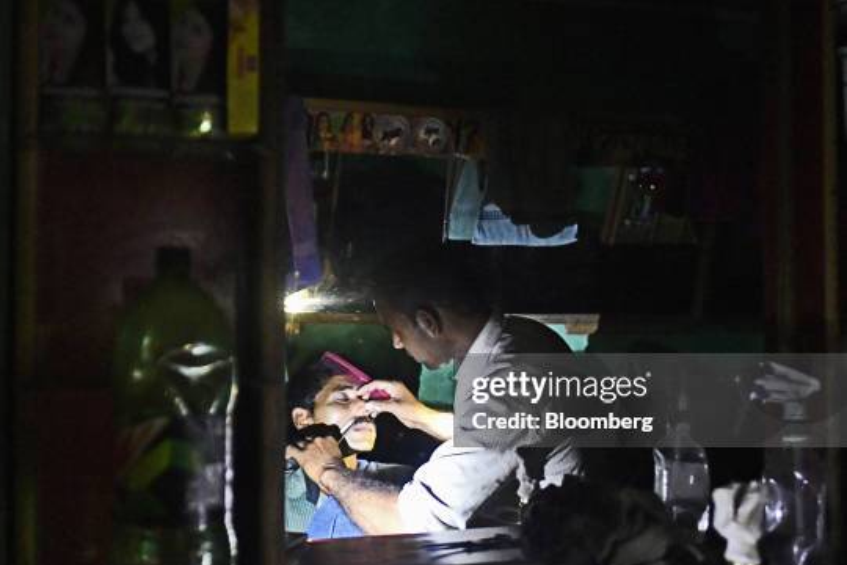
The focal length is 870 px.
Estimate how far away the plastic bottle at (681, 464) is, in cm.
187.5
